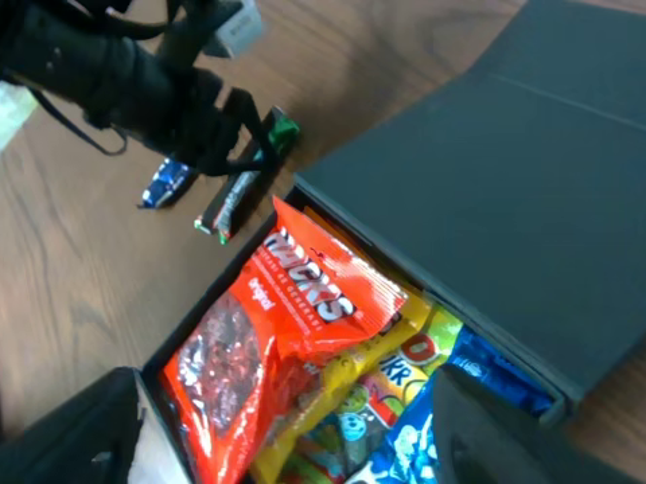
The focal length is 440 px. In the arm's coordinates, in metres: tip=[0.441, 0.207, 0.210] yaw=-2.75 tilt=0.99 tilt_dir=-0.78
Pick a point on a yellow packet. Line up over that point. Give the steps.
Yellow packet: at (355, 360)
Spot straight below the gripper: (465, 434)
Offset right in the image ≈ -0.048 m
Offset up in the image ≈ 0.040 m
Image right, in the arm's axes = (cos(yaw), sin(yaw)) = (cos(-2.75), sin(-2.75)) = (-0.924, -0.382)
Image up, in the arm's axes = (-sin(yaw), cos(yaw)) = (0.382, -0.924)
Move = offset right × image right + offset up × image up = -0.048 × (-0.924, -0.382) + 0.040 × (0.382, -0.924) = (0.060, -0.019) m
Target = tip + move = (0.441, 0.207) + (0.060, -0.019) = (0.501, 0.188) m
Length of the move = √(0.060² + (-0.019)²) = 0.063 m
Lined up before moving (within 0.02 m)? 0.063 ≥ 0.02, so no
